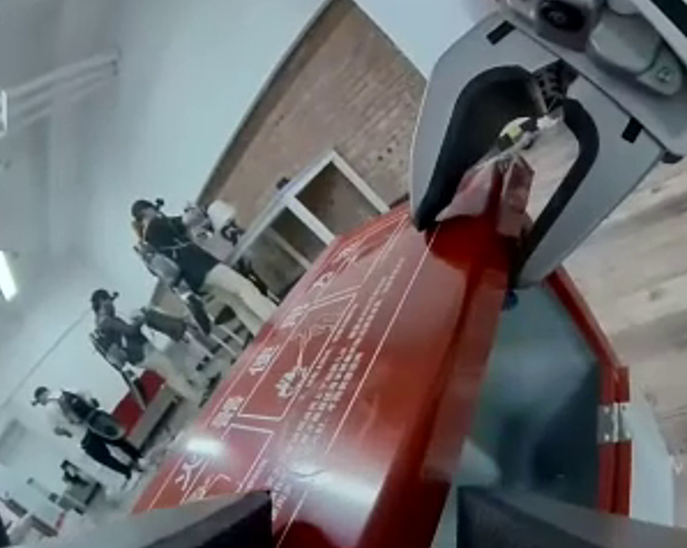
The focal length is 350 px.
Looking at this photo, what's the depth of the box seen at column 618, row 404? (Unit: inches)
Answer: The box seen at column 618, row 404 sits about 8.9 in away.
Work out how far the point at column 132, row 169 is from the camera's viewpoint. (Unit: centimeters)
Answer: 350.7 cm.
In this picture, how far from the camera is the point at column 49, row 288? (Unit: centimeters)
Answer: The point at column 49, row 288 sits about 469.5 cm away.
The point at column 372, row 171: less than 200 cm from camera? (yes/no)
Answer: No.
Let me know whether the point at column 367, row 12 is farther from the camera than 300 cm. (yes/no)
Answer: No.
